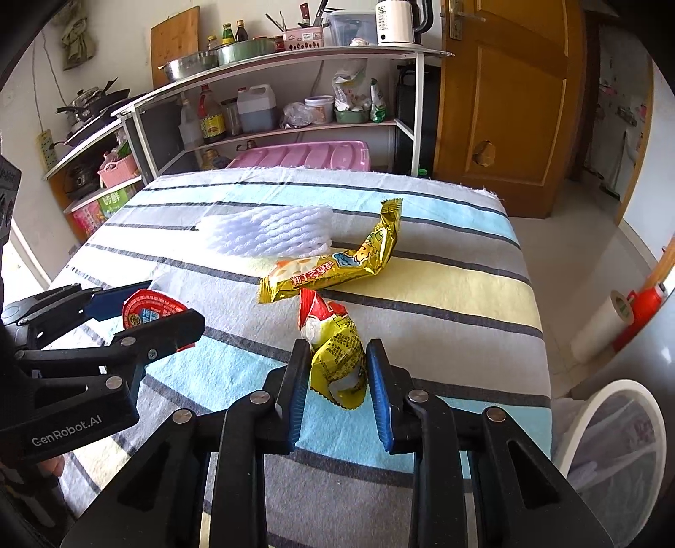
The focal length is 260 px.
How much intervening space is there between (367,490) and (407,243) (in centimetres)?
17.8

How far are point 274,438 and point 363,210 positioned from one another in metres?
0.218

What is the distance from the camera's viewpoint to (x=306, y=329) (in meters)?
0.121

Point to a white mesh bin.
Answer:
[616, 442]

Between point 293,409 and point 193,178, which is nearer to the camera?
point 293,409

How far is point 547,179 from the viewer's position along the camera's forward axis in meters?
0.906

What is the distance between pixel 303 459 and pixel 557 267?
49.60 inches

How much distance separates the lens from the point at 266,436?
0.206 ft

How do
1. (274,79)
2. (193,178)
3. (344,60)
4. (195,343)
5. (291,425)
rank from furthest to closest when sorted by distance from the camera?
(274,79) → (344,60) → (193,178) → (195,343) → (291,425)

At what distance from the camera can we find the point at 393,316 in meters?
0.159

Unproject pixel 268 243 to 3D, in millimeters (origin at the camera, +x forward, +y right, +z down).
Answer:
(183, -49, -29)

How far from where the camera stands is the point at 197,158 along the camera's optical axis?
1.060m

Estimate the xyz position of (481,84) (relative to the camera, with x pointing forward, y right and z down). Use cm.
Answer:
(63.9, 54.4, -74.6)

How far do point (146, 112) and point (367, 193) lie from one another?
100.9cm

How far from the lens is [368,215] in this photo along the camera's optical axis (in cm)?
23.8

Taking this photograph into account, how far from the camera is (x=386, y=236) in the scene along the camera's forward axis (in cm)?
17.2

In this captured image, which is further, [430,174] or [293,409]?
[430,174]

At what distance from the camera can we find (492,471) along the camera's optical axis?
0.045 m
